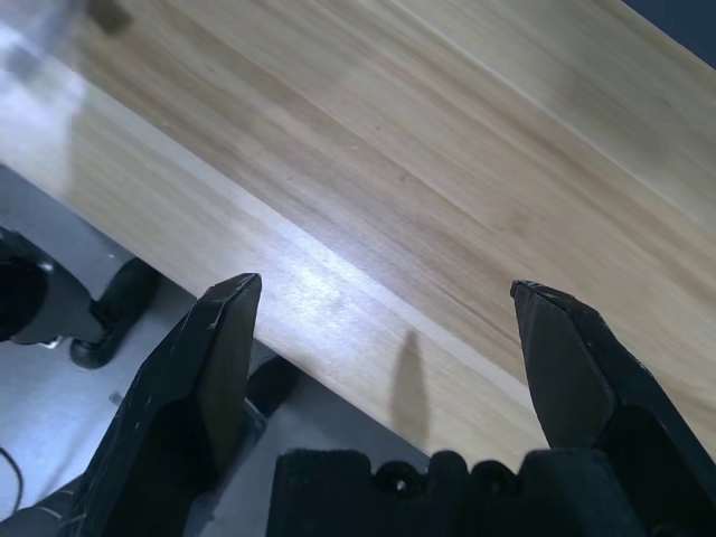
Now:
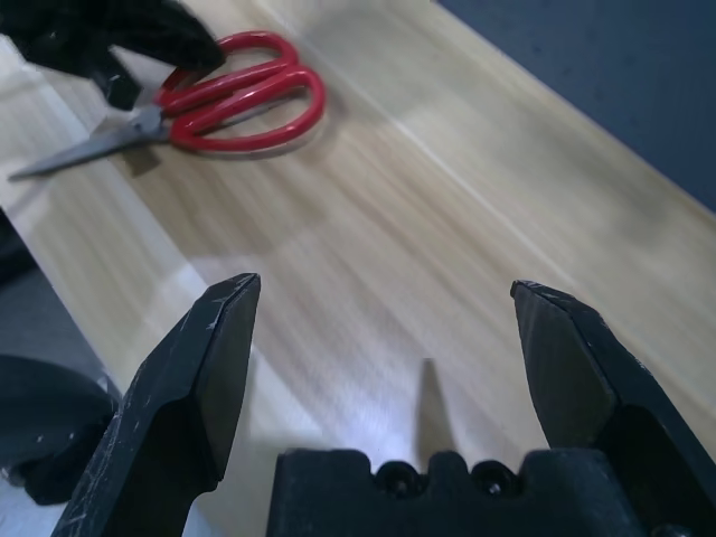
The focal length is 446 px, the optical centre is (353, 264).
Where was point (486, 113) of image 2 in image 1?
out of view
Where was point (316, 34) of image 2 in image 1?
out of view
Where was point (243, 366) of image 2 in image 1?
on the gripper
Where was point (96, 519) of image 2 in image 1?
on the gripper
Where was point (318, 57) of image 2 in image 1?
out of view
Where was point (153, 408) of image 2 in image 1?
on the gripper
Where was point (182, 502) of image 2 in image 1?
on the gripper
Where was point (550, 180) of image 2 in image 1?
out of view
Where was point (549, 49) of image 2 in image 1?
out of view
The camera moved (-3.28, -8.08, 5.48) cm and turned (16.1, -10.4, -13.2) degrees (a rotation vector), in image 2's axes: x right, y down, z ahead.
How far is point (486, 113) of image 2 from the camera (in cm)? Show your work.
In image 1: out of view, so can't triangulate
Depth by eye ≈ 25.5 cm
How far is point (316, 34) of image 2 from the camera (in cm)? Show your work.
In image 1: out of view, so can't triangulate
Depth by eye ≈ 28.0 cm
